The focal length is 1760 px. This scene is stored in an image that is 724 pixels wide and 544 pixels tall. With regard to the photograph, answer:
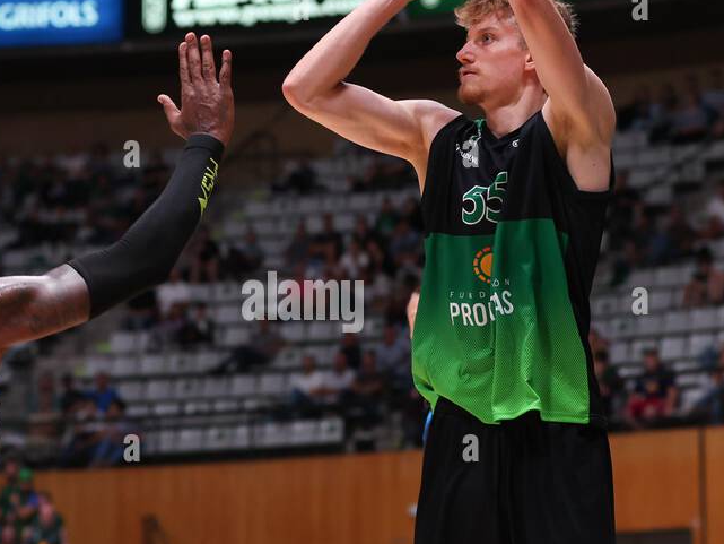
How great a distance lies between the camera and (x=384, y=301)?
2142cm

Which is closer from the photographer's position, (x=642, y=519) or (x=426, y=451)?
(x=426, y=451)

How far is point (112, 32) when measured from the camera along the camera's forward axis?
24.7 meters

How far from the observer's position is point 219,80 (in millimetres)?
4169

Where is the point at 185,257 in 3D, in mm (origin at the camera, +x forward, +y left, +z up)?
(23204, 2323, 194)

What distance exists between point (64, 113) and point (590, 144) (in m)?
24.2

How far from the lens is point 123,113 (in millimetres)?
27678

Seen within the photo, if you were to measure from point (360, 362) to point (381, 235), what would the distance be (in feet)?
7.09

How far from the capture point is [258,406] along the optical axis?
841 inches

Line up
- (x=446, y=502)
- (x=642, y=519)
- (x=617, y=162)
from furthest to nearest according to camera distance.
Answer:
1. (x=617, y=162)
2. (x=642, y=519)
3. (x=446, y=502)

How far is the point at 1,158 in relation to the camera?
26660mm

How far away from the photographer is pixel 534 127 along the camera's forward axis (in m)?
4.65

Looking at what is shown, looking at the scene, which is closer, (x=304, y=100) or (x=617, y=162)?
(x=304, y=100)

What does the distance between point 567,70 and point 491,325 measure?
2.20 feet

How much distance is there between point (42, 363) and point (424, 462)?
19729 mm

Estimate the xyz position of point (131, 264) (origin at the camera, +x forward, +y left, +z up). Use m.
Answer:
(3.69, 0.48, 0.02)

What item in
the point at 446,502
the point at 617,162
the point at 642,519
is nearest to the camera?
the point at 446,502

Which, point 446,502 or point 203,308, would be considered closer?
point 446,502

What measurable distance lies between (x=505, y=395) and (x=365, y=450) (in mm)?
15963

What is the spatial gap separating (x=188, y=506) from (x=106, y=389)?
6.39ft

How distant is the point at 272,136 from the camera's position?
87.2 feet

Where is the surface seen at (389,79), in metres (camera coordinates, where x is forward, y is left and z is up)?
(26.54, -0.40, 2.87)

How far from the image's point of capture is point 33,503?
20634 mm
